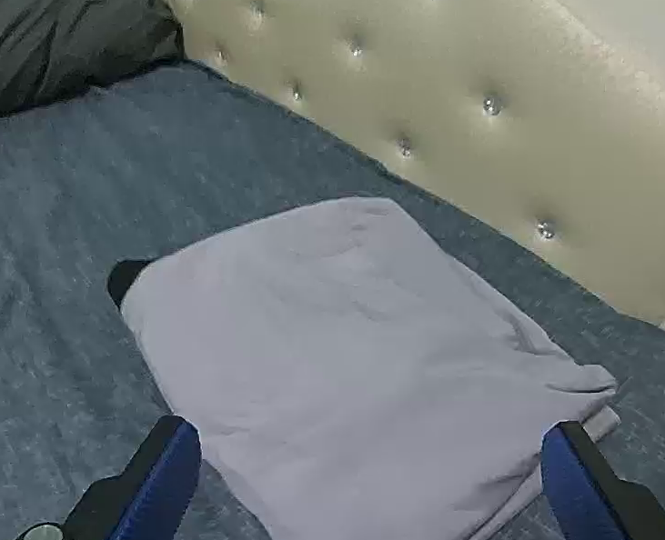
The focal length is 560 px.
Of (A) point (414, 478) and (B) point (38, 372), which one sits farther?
(B) point (38, 372)

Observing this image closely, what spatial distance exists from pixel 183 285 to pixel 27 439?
0.578 ft

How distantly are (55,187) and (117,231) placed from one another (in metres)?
0.137

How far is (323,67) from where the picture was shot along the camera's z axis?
26.23 inches

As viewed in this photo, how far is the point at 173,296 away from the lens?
0.437 metres

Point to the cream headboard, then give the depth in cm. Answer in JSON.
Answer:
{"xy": [458, 62], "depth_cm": 52.7}

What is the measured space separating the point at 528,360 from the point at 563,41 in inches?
10.94

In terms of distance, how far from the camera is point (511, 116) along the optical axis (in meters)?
0.510

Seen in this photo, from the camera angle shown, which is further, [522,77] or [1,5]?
[1,5]

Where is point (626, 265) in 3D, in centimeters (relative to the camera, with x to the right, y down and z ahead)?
(27.1, -0.5, 47.8)

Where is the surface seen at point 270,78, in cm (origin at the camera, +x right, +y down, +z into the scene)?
(-8.7, -26.3, 75.0)

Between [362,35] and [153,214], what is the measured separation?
30.4 cm

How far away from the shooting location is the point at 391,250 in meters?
0.453

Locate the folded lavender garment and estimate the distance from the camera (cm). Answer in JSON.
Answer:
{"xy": [358, 371], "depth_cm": 37.7}

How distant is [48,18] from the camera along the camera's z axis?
71.6 centimetres

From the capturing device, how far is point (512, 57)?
1.582 feet

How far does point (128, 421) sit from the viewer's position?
1.318 feet

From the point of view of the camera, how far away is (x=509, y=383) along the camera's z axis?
35.9cm

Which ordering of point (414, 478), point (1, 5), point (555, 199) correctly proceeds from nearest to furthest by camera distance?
1. point (414, 478)
2. point (555, 199)
3. point (1, 5)

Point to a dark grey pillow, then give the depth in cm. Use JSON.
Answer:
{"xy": [4, 53], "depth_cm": 68.7}
